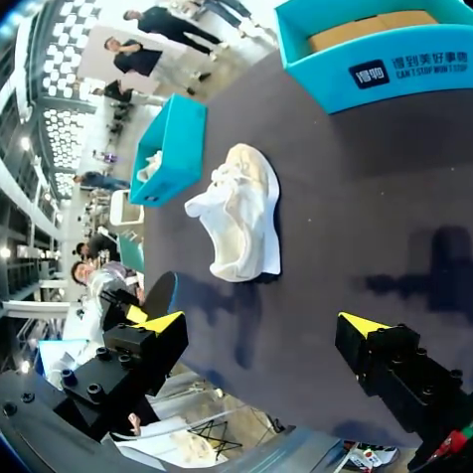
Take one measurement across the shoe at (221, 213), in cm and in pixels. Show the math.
True size ≈ 15.8 cm
Edge pixels: (187, 214), (273, 212)
Size in pixels = √((273 - 187)² + (214 - 212)²) = 86 px
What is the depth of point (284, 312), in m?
0.380
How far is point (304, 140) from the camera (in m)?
0.365
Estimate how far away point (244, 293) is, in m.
0.451
